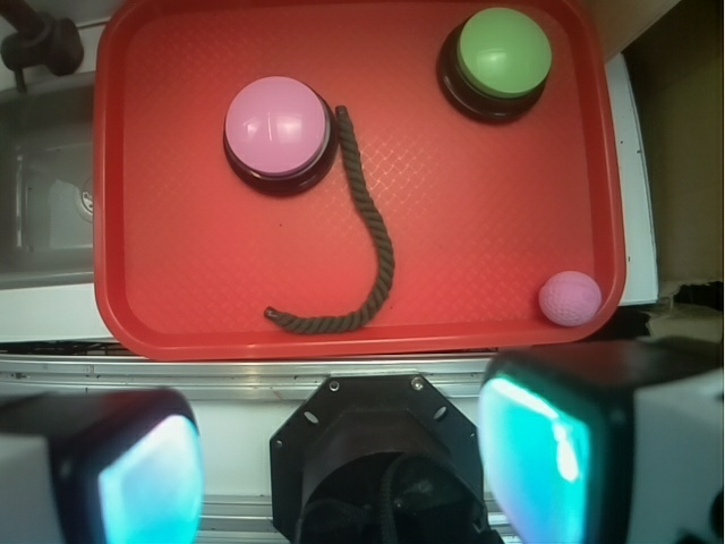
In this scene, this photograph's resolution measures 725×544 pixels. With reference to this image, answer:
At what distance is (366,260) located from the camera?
0.293 metres

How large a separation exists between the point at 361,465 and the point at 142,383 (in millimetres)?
195

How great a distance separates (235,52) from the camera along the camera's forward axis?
29.6cm

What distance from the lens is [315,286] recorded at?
0.957 feet

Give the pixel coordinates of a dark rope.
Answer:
(383,243)

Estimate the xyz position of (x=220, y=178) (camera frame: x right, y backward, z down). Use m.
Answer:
(-0.098, -0.294, -0.079)

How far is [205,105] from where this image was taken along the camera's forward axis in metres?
0.295

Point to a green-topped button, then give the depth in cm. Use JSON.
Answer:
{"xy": [500, 60], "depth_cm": 26.1}

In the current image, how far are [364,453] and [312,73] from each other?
0.280 meters

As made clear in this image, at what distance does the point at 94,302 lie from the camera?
292mm

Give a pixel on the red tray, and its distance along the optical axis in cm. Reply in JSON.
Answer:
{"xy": [170, 261], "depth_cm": 29.2}

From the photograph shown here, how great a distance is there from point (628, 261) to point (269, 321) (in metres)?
0.301

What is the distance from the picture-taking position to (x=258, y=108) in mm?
262

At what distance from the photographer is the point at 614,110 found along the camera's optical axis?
306 millimetres

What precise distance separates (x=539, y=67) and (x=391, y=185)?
13.9 cm

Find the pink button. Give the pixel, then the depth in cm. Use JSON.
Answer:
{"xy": [278, 128], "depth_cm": 26.2}

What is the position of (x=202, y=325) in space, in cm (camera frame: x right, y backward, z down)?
(-11.1, -29.0, 3.8)

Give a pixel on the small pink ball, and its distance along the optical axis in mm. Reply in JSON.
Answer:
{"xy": [570, 298], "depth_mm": 259}

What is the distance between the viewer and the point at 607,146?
0.280 m
